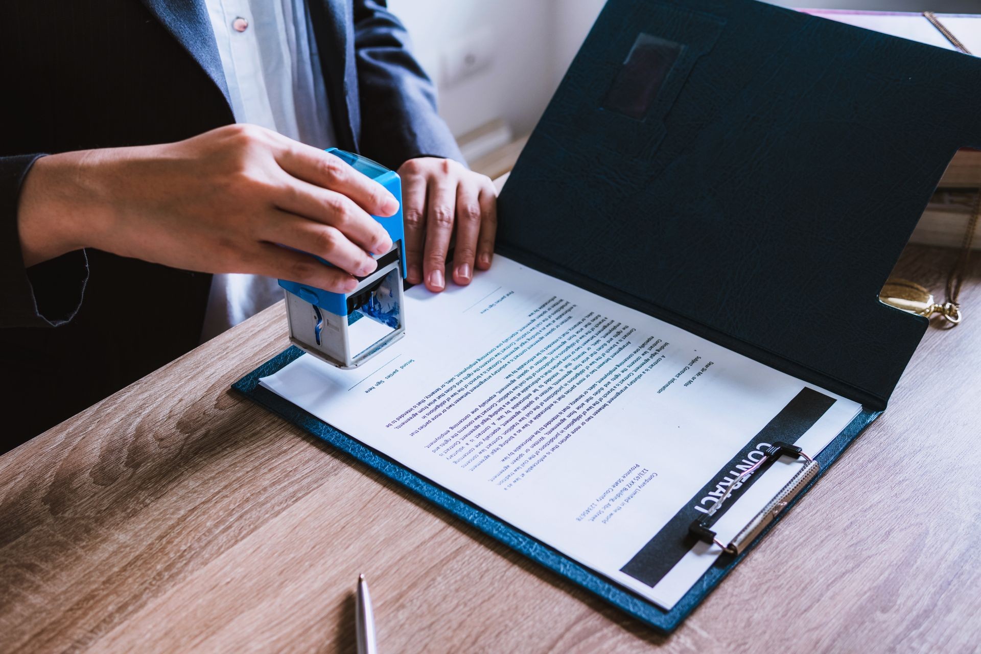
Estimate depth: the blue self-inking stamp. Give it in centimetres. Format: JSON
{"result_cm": 55.0}

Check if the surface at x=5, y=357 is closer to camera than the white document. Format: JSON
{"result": false}

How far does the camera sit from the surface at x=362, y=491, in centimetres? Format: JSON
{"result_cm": 50.1}

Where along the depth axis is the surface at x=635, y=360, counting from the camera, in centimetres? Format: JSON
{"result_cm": 56.3}

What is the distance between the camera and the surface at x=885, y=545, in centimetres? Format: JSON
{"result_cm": 46.8}

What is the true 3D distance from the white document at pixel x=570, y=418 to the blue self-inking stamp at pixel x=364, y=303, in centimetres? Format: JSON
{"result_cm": 11.5}

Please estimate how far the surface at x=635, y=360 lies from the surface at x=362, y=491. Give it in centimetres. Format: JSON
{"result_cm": 15.4}

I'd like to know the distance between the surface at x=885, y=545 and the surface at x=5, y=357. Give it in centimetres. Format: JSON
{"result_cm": 53.1}

